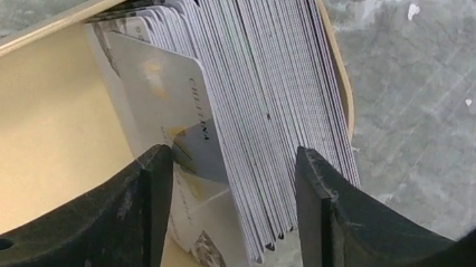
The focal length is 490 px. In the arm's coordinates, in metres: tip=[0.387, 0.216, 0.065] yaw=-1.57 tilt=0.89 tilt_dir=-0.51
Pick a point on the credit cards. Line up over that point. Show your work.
Credit cards: at (262, 78)
Where the gripper would land: (233, 157)
Gap right in the image ~ 0.008 m
Gap up in the image ~ 0.025 m
Image right, in the arm's axes = (cos(yaw), sin(yaw)) = (cos(-1.57), sin(-1.57)) = (0.001, -1.000)
Image up, in the arm's axes = (-sin(yaw), cos(yaw)) = (1.000, 0.001)
Move = gap right * image right + gap up * image up = 0.008 * (0.001, -1.000) + 0.025 * (1.000, 0.001) = (0.025, -0.008) m
Goal = tip + move = (0.387, 0.216) + (0.025, -0.008) = (0.412, 0.208) m
Length of the move = sqrt(0.025**2 + (-0.008)**2) = 0.026 m
Lined up to begin with (within 0.02 m)? 0.026 >= 0.02, so no
